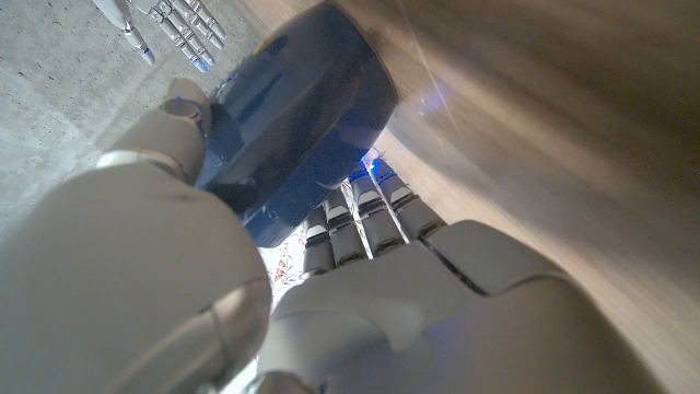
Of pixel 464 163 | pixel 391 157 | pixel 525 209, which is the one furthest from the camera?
pixel 391 157

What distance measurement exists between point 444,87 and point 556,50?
0.144 ft

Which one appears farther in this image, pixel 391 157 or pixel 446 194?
pixel 391 157

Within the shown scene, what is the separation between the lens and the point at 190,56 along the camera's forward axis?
0.481 metres

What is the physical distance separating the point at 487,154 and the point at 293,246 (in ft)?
2.106

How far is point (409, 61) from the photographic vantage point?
9.7cm

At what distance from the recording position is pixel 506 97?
67 mm

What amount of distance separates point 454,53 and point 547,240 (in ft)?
0.283

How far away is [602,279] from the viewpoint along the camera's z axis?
0.091 metres

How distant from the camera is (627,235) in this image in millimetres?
65

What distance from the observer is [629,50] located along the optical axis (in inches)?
1.48

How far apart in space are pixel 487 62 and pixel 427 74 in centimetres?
3.2

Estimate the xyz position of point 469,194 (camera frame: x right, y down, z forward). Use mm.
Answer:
(77, -5, 150)

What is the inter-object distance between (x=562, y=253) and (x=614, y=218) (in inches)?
1.81

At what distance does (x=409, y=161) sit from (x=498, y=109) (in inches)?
6.19

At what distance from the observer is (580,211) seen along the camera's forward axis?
0.244 feet

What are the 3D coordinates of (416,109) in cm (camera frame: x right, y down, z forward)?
(3.7, -4.4, 12.8)

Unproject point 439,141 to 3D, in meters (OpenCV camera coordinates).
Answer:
(0.051, -0.030, 0.132)

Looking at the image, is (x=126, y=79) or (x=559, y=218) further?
(x=126, y=79)

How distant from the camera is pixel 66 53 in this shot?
2.433 ft

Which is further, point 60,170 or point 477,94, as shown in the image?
point 60,170

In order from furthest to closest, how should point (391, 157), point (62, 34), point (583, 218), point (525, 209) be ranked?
point (62, 34) > point (391, 157) > point (525, 209) > point (583, 218)

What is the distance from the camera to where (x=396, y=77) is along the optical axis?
118 millimetres
